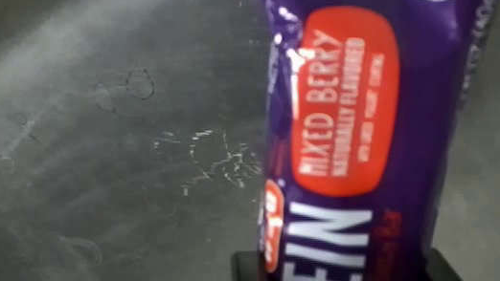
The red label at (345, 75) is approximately 0.7 in in width.
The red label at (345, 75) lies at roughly 4.8 in from the camera.
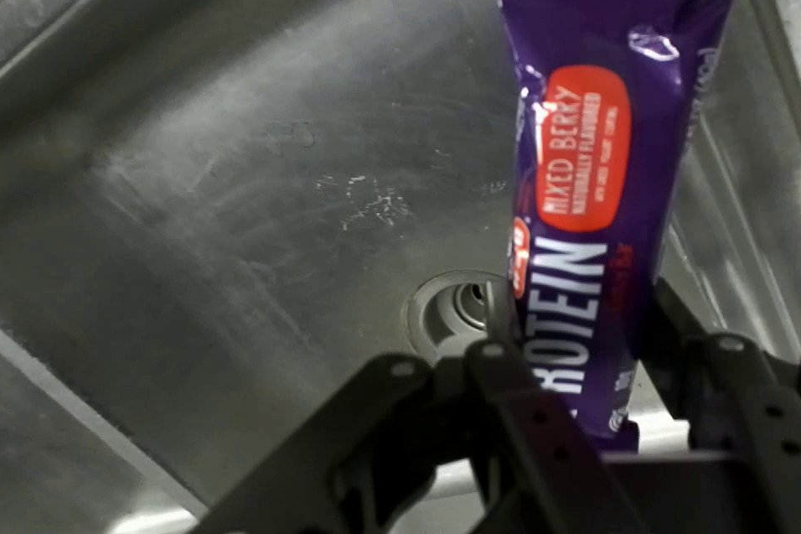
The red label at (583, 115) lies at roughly 4.8 in from the camera.
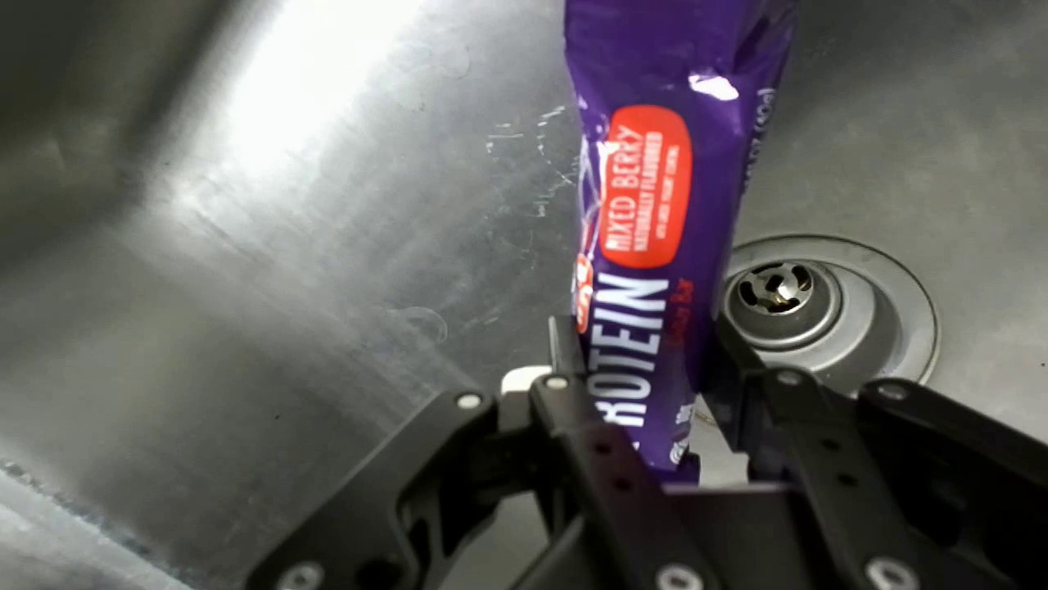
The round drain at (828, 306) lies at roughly 10.9 in from the camera.
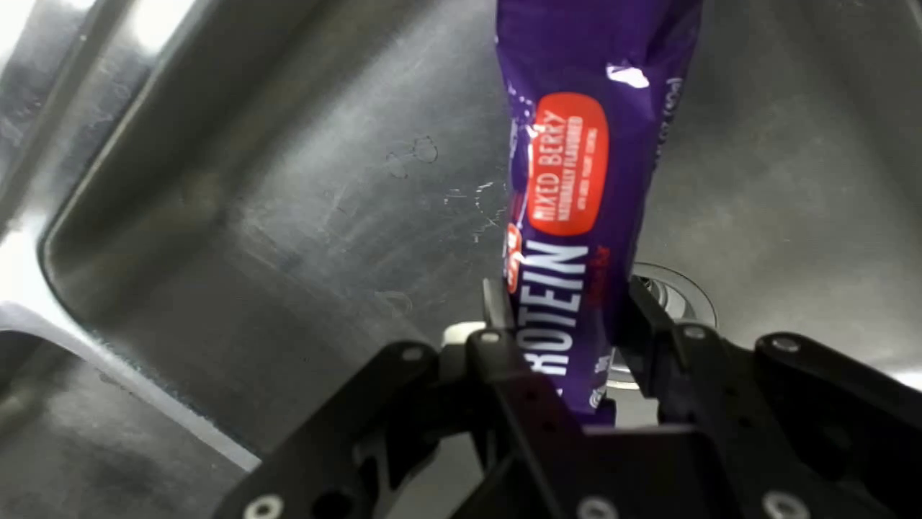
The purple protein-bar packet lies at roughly 4.5 in from the camera.
